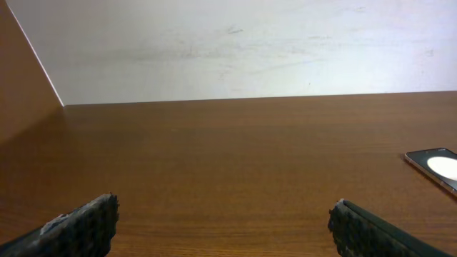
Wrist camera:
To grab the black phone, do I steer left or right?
right

